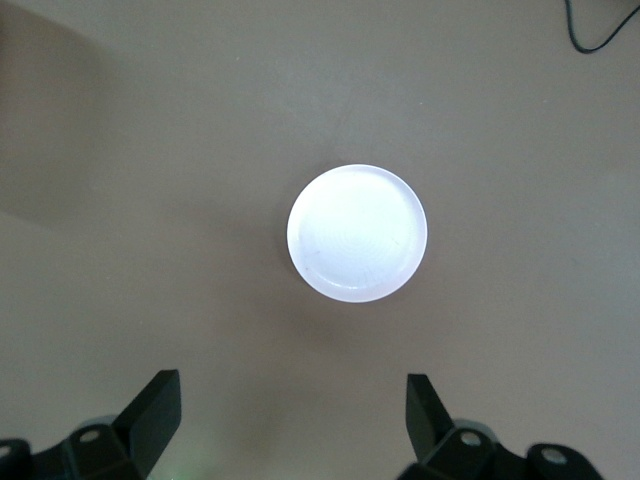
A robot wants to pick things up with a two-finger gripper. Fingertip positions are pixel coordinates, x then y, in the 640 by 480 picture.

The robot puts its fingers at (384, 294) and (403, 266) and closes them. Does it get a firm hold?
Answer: No

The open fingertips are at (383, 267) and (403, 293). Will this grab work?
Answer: Yes

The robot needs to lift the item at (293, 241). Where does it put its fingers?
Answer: [[363, 274], [370, 309]]

